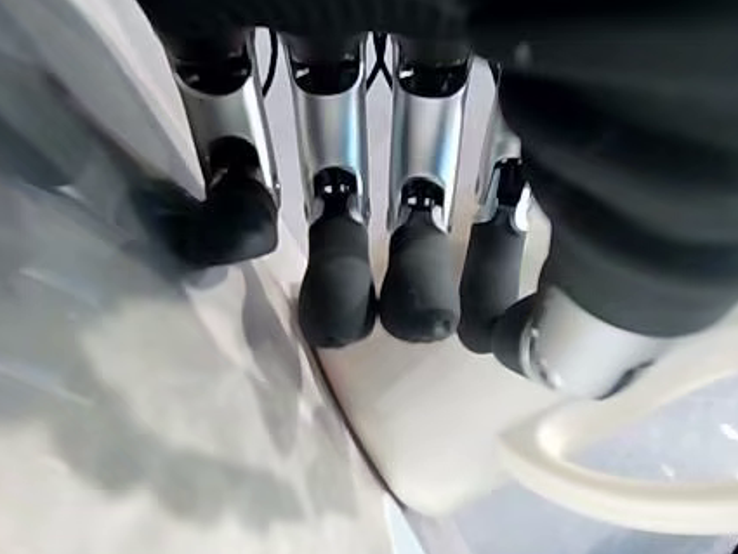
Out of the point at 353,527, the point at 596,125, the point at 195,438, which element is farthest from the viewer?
the point at 353,527

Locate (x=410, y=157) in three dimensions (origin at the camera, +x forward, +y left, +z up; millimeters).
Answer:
(134, -10, 30)

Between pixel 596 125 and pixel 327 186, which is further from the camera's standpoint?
pixel 327 186

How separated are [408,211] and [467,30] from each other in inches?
3.03

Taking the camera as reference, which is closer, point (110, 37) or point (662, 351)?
point (662, 351)

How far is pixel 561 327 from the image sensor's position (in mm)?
99

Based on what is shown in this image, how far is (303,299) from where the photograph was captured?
0.12 m

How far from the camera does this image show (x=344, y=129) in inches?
5.05

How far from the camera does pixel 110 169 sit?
0.10 m

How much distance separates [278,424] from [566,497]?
8.6cm

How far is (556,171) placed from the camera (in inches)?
2.76

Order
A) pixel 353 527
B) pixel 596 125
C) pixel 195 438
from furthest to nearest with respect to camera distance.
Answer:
pixel 353 527 > pixel 195 438 > pixel 596 125

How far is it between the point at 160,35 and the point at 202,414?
68 millimetres

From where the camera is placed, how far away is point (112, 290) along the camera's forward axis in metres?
0.08

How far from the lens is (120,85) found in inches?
5.08

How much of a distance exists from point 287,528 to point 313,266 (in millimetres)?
56

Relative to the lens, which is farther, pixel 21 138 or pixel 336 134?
pixel 336 134

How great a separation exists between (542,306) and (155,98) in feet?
0.38

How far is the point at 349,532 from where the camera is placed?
125 mm

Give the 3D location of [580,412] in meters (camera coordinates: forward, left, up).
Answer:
(0.161, -0.064, -0.041)

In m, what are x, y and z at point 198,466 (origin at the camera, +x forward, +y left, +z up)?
(0.082, 0.025, -0.028)

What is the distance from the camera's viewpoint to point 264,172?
0.13 m

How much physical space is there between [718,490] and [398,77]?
139mm
